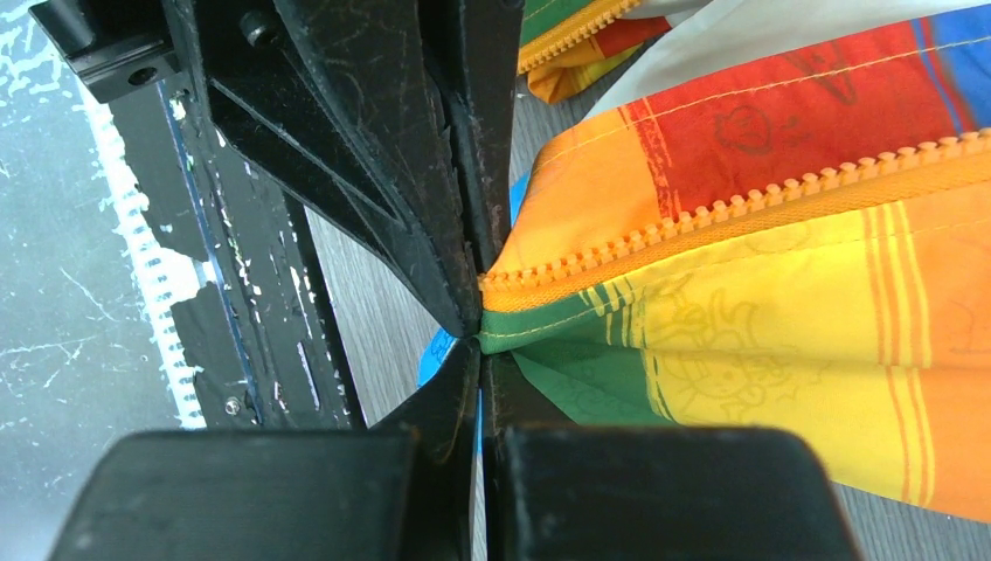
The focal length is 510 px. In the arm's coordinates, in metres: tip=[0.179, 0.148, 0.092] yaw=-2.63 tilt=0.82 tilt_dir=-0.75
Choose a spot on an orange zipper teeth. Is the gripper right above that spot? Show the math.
Orange zipper teeth: pixel (951, 149)
Going straight down, the gripper lands at: (540, 307)
Offset right in the picture: about 0.101 m
Offset up in the picture: about 0.050 m
Picture right, in the arm's axes = (cos(yaw), sin(yaw)) = (cos(-2.63), sin(-2.63)) = (-0.872, -0.490)
Picture up, in the arm's axes = (-sin(yaw), cos(yaw)) = (0.490, -0.872)
Move = offset right * picture right + offset up * picture up = 0.101 * (-0.872, -0.490) + 0.050 * (0.490, -0.872) = (-0.064, -0.093) m
Target = tip + move = (0.179, 0.148) + (-0.064, -0.093) = (0.115, 0.055) m
Distance to move = sqrt((-0.064)^2 + (-0.093)^2) = 0.113 m
Lined up (within 0.02 m)? 0.113 >= 0.02, so no
